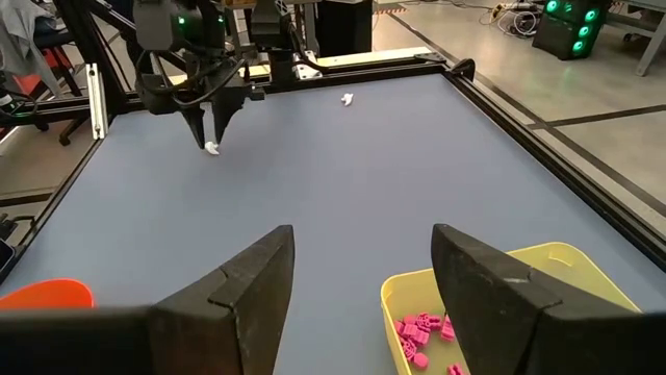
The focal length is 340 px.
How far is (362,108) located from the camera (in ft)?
2.18

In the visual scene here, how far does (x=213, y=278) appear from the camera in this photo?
6.9cm

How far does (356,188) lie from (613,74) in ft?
10.15

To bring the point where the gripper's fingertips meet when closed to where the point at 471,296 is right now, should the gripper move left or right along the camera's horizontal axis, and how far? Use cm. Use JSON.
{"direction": "right", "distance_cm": 2.4}

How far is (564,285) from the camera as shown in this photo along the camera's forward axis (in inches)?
2.63

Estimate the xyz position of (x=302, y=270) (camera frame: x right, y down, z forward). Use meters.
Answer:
(-0.033, 0.095, 0.381)

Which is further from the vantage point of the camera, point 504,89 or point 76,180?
point 504,89

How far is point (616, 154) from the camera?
5.939ft

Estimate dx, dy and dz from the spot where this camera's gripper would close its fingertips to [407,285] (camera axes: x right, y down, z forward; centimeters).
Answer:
(5.6, 6.9, 18.7)

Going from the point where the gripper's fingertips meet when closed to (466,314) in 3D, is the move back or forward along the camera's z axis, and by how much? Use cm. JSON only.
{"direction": "back", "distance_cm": 2.4}

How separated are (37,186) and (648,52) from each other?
4155 millimetres

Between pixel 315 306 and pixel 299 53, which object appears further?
pixel 299 53

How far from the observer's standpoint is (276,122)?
64.5 centimetres

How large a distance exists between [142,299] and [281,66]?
0.53 m

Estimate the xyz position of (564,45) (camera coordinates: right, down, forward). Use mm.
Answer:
(1990, -1196, 2867)

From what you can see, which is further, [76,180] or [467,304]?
[76,180]

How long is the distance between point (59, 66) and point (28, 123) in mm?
2129

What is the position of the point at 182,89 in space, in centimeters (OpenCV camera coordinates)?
(-20.3, -13.1, 45.9)

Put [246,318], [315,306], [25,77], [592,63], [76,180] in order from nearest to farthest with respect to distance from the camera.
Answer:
[246,318]
[315,306]
[76,180]
[25,77]
[592,63]

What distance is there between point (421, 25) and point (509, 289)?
4.31 meters

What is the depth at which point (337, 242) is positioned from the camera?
41.0 centimetres

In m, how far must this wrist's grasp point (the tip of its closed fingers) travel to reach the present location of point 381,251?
0.29

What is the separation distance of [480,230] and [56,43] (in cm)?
254.7

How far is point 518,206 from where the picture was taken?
0.44m

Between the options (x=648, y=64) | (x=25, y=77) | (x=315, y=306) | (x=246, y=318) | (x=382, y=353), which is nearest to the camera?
(x=246, y=318)

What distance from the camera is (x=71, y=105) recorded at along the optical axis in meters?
0.72

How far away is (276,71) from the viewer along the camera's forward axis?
72.9 centimetres
